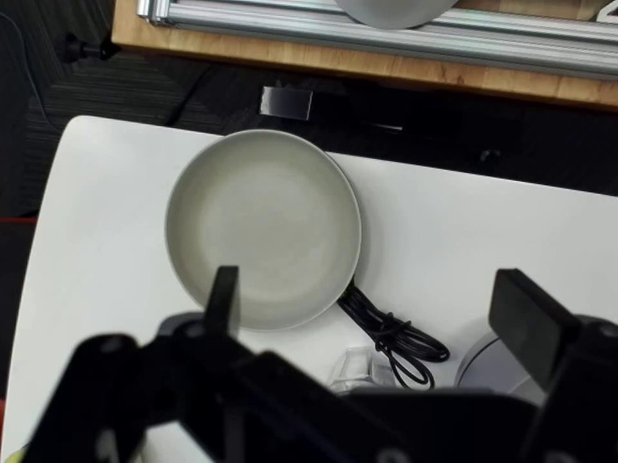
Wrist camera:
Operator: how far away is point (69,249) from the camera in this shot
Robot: 60.0 centimetres
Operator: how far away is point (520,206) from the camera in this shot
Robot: 51.0 centimetres
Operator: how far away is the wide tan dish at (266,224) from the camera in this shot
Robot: 54.6 centimetres
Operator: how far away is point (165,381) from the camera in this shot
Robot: 11.0 centimetres
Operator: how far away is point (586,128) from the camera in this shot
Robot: 119.2 centimetres
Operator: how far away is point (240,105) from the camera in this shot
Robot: 134.9 centimetres
